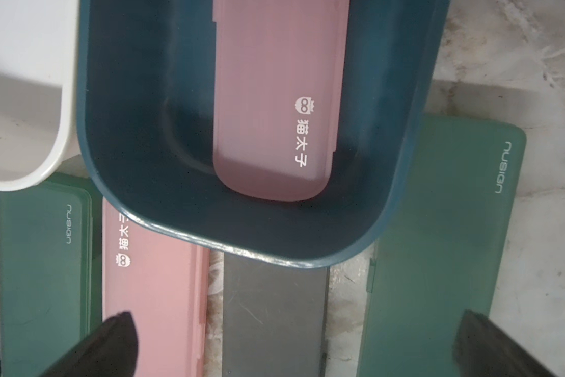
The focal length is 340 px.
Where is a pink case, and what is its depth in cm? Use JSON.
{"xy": [280, 18], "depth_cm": 18.9}
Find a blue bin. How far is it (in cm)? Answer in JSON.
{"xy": [143, 18], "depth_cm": 19.7}
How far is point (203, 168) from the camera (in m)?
0.225
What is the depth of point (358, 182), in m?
0.208
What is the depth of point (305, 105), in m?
0.194
